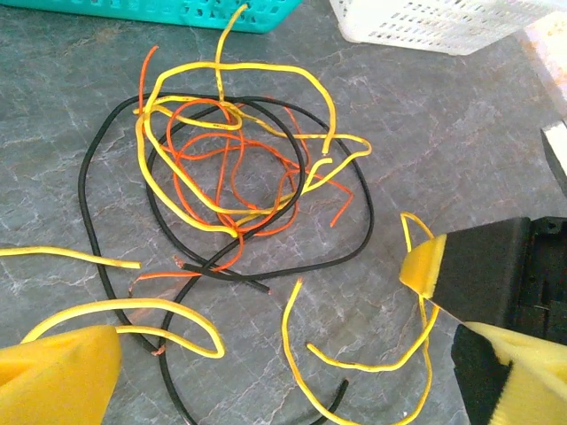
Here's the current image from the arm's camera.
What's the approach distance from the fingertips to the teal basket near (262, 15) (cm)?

22.4

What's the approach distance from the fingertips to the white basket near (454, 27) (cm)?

30.3

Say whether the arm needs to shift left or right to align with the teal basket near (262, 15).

left

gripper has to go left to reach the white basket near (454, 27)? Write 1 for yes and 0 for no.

0

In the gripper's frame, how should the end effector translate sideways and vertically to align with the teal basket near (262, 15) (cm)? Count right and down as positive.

(-1.7, -9.2)

